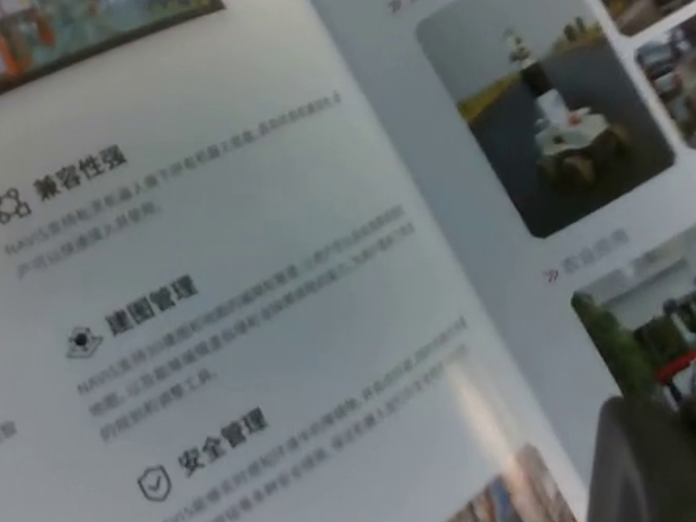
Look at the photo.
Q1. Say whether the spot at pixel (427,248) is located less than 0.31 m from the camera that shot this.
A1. Yes

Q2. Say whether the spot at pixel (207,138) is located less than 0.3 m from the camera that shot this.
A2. Yes

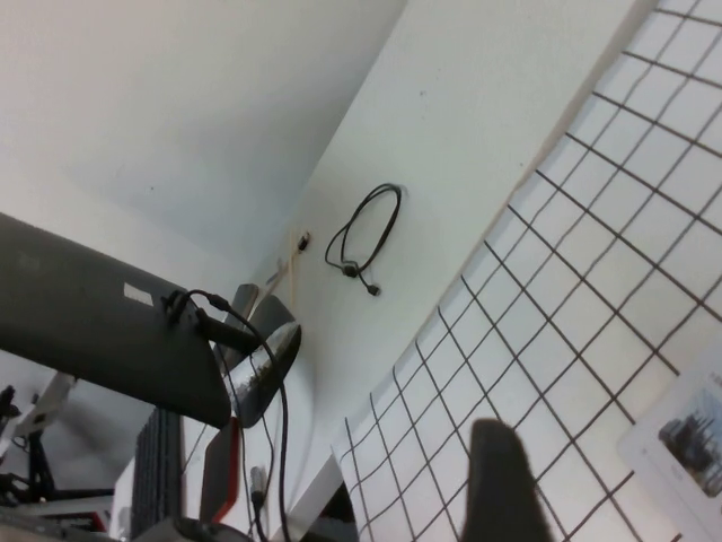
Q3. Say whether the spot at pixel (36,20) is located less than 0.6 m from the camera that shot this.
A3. No

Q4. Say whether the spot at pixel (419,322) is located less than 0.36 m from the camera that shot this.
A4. No

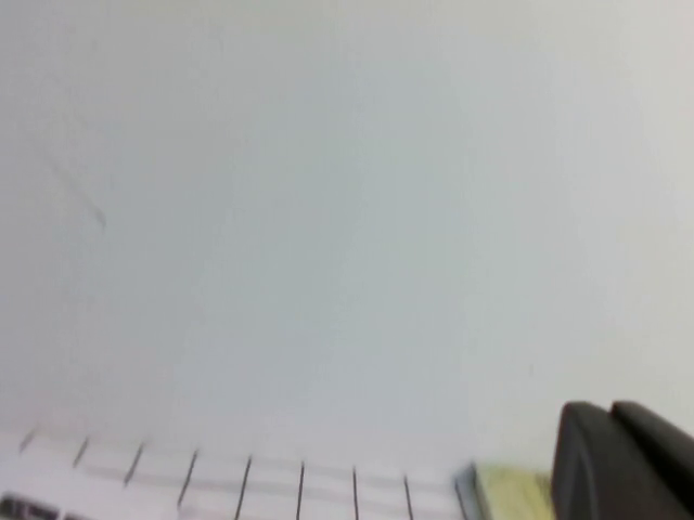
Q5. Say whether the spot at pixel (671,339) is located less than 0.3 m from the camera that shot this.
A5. No

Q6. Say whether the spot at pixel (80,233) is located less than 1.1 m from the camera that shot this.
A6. Yes

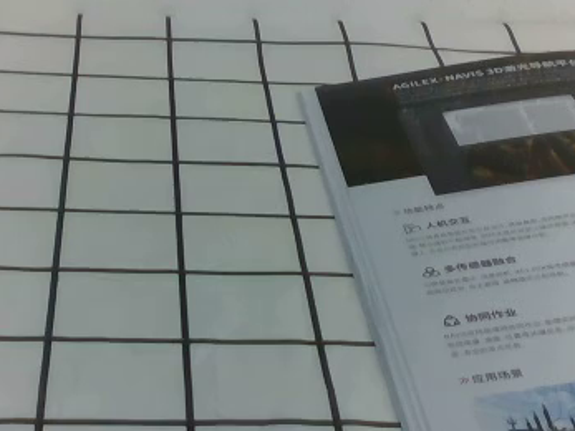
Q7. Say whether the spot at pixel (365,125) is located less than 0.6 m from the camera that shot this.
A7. Yes

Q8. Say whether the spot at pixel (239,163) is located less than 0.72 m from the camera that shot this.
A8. Yes

